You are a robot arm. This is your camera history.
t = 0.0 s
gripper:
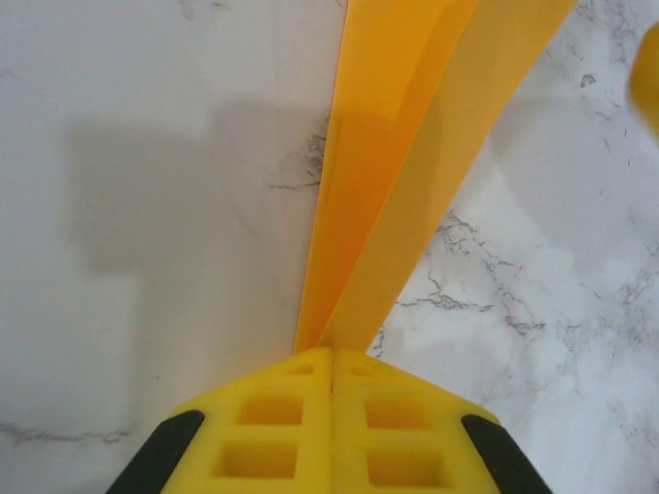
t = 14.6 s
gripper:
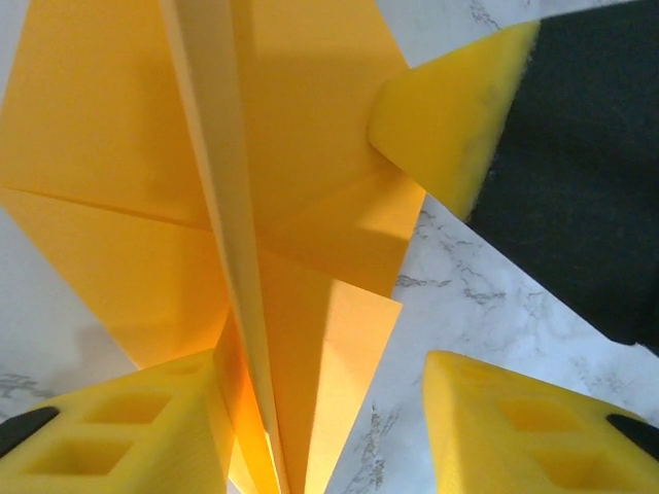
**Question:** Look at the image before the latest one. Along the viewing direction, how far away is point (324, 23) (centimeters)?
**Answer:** About 9.1 centimeters.

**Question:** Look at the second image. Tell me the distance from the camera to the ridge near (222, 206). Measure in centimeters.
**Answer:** About 7.9 centimeters.

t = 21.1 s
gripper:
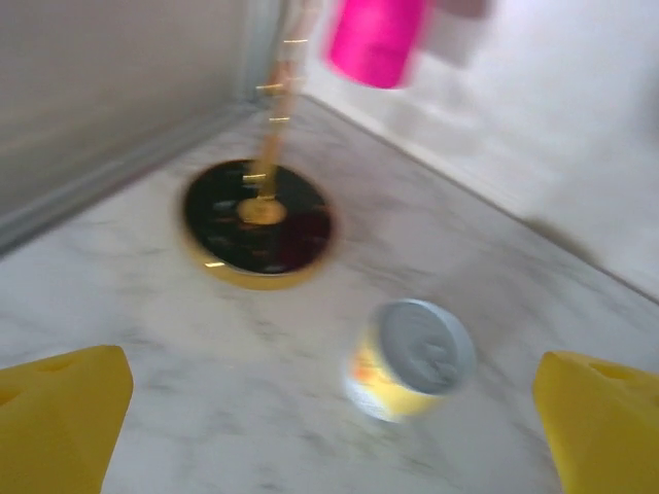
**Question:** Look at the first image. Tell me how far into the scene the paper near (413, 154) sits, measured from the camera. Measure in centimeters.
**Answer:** About 10.8 centimeters.

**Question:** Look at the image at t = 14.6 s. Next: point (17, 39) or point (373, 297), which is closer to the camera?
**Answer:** Point (17, 39).

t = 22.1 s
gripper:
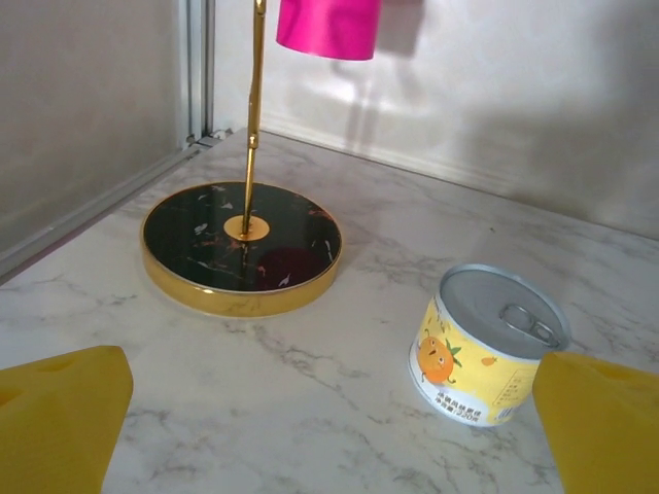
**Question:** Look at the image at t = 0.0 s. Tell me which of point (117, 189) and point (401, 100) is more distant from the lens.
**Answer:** Point (401, 100).

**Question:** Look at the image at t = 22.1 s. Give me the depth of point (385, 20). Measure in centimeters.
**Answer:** About 44.1 centimeters.

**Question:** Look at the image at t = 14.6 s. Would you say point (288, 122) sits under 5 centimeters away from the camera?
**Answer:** No.

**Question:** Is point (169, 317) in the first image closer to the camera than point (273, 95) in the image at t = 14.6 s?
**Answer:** Yes.

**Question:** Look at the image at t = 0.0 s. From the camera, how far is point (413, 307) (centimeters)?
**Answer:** About 11.3 centimeters.

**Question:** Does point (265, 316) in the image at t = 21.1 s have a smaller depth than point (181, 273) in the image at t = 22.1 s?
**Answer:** No.

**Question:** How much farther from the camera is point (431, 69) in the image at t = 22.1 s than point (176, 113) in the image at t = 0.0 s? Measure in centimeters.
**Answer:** 38.1 centimeters.

